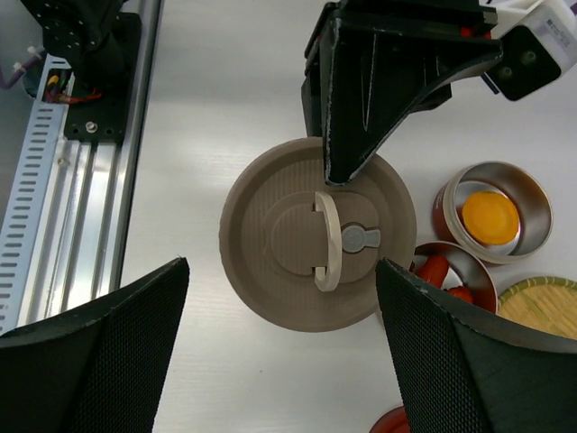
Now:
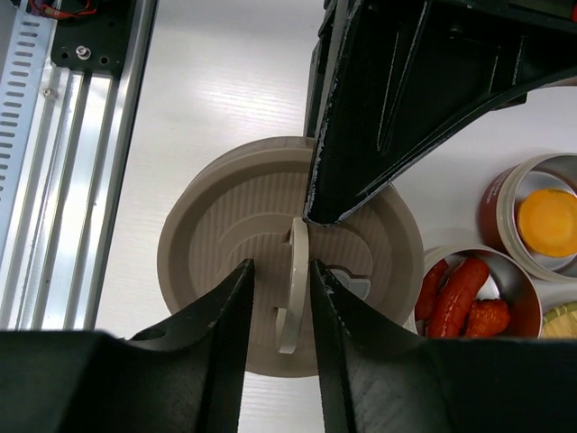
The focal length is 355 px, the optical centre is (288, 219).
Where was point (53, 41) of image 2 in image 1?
[65, 121]
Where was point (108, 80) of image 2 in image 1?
[112, 147]
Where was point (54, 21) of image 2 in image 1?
[66, 105]
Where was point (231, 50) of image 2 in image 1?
[213, 114]
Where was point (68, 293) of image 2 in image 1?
hidden
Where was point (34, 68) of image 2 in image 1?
[49, 143]
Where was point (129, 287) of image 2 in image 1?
hidden
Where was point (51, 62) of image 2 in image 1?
[64, 137]
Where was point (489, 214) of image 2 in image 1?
[439, 217]
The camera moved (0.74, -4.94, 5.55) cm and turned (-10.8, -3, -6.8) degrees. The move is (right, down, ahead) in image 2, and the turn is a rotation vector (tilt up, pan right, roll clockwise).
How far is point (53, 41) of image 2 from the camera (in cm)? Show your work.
In image 1: (65, 121)
Lens distortion: small
With the camera's turn undone = (65, 121) rotated by (10.8, 3, 6.8) degrees = (91, 22)
Shift in x = 91 - 53 = 38 px
Pixels from centre = 91 - 288 = -197 px
Depth = (focal length · move right - pixels from centre · move ahead) / shift = (355 · 0.74 - (-197) · 5.55) / 38 = (262.7 - (-1093.35)) / 38 = 1356.05 / 38 = 35.7 cm
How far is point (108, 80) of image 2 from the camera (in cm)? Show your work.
In image 1: (112, 147)
Lens distortion: small
With the camera's turn undone = (112, 147) rotated by (10.8, 3, 6.8) degrees = (138, 56)
Shift in x = 138 - 108 = 30 px
Pixels from centre = 138 - 288 = -150 px
Depth = (focal length · move right - pixels from centre · move ahead) / shift = (355 · 0.74 - (-150) · 5.55) / 30 = (262.7 - (-832.5)) / 30 = 1095.2 / 30 = 36.5 cm
